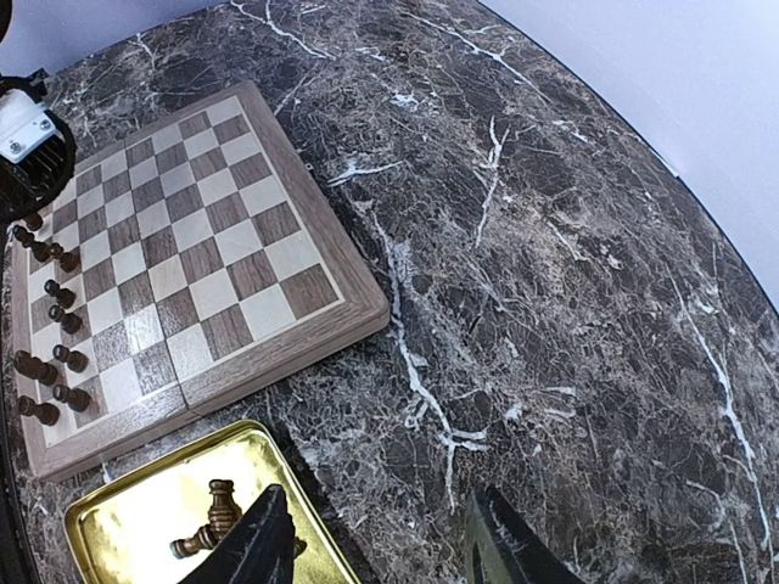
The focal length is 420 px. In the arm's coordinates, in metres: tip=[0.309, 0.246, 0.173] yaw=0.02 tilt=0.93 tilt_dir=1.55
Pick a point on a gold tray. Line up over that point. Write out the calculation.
Gold tray: pixel (123, 526)
Spot straight below the gripper: (369, 499)
Gap right in the picture ~ -0.167 m
Gap up in the picture ~ -0.036 m
Picture right, in the arm's axes = (cos(yaw), sin(yaw)) = (cos(0.02), sin(0.02)) = (1.000, 0.020)
Picture up, in the arm's axes = (-sin(yaw), cos(yaw)) = (-0.020, 1.000)
Move = gap right * picture right + gap up * picture up = -0.167 * (1.000, 0.020) + (-0.036) * (-0.020, 1.000) = (-0.166, -0.039) m
New position = tip + move = (0.309, 0.246) + (-0.166, -0.039) = (0.143, 0.207) m
Distance to move = sqrt((-0.166)**2 + (-0.039)**2) = 0.171 m
Already lined up (within 0.02 m)? 0.171 >= 0.02, so no
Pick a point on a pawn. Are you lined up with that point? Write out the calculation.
Pawn: pixel (77, 361)
Spot straight below the gripper: (369, 499)
Gap right in the picture ~ -0.205 m
Gap up in the picture ~ 0.071 m
Picture right, in the arm's axes = (cos(yaw), sin(yaw)) = (cos(0.02), sin(0.02)) = (1.000, 0.020)
Picture up, in the arm's axes = (-sin(yaw), cos(yaw)) = (-0.020, 1.000)
Move = gap right * picture right + gap up * picture up = -0.205 * (1.000, 0.020) + 0.071 * (-0.020, 1.000) = (-0.206, 0.067) m
New position = tip + move = (0.309, 0.246) + (-0.206, 0.067) = (0.103, 0.313) m
Distance to move = sqrt((-0.206)**2 + 0.067**2) = 0.217 m
Lined up (within 0.02 m)? 0.217 >= 0.02, so no
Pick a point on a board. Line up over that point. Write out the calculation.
Board: pixel (220, 279)
Spot straight below the gripper: (369, 499)
Gap right in the picture ~ -0.102 m
Gap up in the picture ~ 0.138 m
Picture right, in the arm's axes = (cos(yaw), sin(yaw)) = (cos(0.02), sin(0.02)) = (1.000, 0.020)
Picture up, in the arm's axes = (-sin(yaw), cos(yaw)) = (-0.020, 1.000)
Move = gap right * picture right + gap up * picture up = -0.102 * (1.000, 0.020) + 0.138 * (-0.020, 1.000) = (-0.105, 0.136) m
New position = tip + move = (0.309, 0.246) + (-0.105, 0.136) = (0.204, 0.382) m
Distance to move = sqrt((-0.105)**2 + 0.136**2) = 0.172 m
Already lined up (within 0.02 m)? 0.172 >= 0.02, so no
